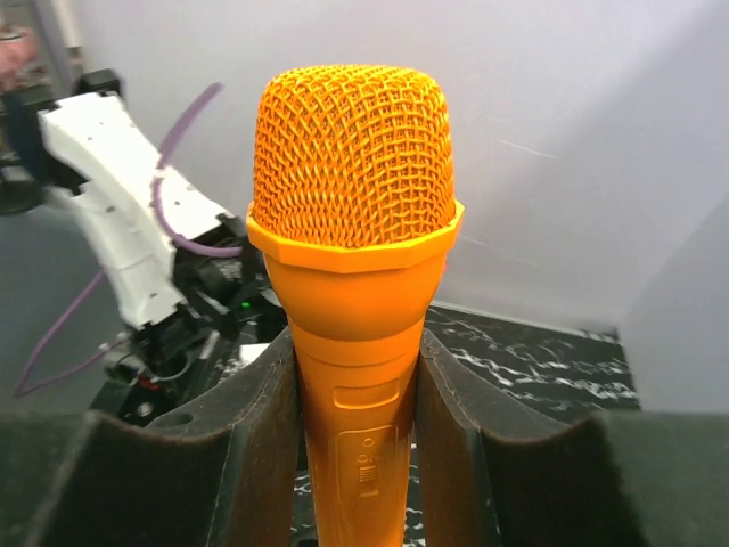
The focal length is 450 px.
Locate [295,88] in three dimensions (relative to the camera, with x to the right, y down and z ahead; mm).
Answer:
(-13, -35, 82)

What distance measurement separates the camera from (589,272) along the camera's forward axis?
824 millimetres

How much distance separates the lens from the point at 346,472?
0.403 ft

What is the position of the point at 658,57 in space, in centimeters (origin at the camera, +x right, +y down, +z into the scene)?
(37.8, -28.4, 56.8)

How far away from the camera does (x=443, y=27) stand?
582mm

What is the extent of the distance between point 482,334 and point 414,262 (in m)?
0.783

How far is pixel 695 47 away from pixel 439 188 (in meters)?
0.672

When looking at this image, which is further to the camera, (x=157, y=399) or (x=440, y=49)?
(x=157, y=399)

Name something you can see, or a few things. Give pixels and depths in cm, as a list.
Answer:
- orange microphone (354, 262): 8.4 cm

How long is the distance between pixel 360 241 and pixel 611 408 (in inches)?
32.65

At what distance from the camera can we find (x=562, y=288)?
2.824ft

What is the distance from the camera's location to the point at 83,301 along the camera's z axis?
76.2 centimetres

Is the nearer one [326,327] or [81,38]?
[326,327]

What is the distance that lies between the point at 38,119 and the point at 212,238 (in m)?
0.187

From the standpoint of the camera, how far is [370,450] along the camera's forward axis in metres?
0.119

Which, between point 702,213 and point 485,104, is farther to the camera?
point 702,213

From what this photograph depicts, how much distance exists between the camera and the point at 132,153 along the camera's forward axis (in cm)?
39.2

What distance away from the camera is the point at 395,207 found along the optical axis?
0.283 ft
